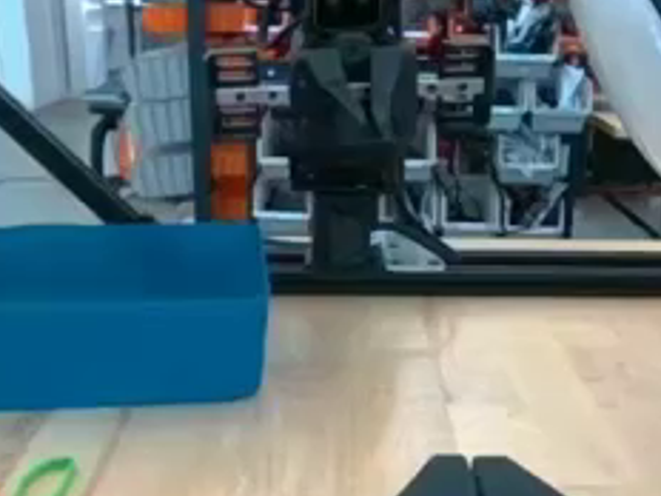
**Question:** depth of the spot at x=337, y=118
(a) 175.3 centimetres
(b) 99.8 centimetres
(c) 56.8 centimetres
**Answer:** (c) 56.8 centimetres

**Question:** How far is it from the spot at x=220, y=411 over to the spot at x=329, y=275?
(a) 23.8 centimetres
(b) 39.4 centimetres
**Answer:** (a) 23.8 centimetres

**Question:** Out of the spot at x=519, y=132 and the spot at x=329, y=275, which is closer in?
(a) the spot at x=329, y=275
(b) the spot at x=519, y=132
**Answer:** (a) the spot at x=329, y=275

